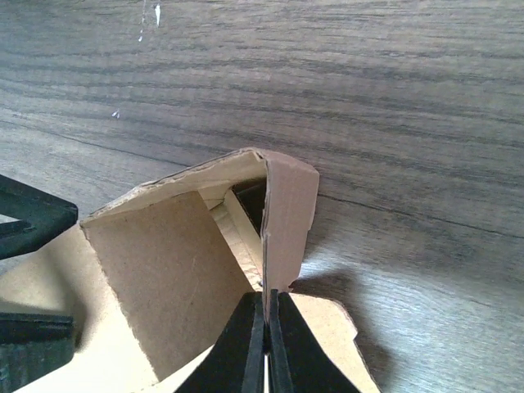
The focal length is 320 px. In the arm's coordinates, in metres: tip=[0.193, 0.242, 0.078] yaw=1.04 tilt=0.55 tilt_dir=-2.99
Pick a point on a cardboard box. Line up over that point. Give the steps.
Cardboard box: pixel (151, 274)
Spot straight below the gripper: (315, 264)
Offset right in the image ≈ -0.029 m
Offset up in the image ≈ 0.012 m (measured in the arm's xy plane; from this camera angle, the point appears below the landing spot)
Image right, in the arm's axes = (cos(yaw), sin(yaw)) = (cos(1.04), sin(1.04)) = (0.506, 0.862)
Image up, in the arm's axes = (-sin(yaw), cos(yaw)) = (-0.862, 0.506)
Move = offset right × image right + offset up × image up = -0.029 × (0.506, 0.862) + 0.012 × (-0.862, 0.506) = (-0.025, -0.019) m
New position = tip + move = (0.193, 0.242) + (-0.025, -0.019) = (0.168, 0.223) m
Length of the move = √((-0.025)² + (-0.019)²) = 0.031 m
Lined up before the move (within 0.02 m)? 0.031 ≥ 0.02, so no
